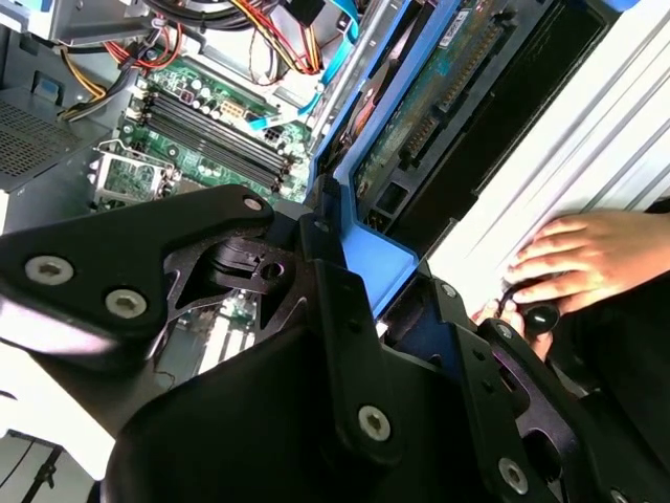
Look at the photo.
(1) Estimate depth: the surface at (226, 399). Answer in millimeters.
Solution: 65 mm.
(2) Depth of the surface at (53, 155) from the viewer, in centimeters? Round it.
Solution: 32 cm.
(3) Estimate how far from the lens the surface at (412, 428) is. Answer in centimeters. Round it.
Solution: 8 cm.
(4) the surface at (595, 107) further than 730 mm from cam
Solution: No.
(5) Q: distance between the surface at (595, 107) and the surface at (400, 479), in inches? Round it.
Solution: 18 in.
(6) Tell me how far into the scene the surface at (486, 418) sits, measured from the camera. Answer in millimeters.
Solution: 79 mm.
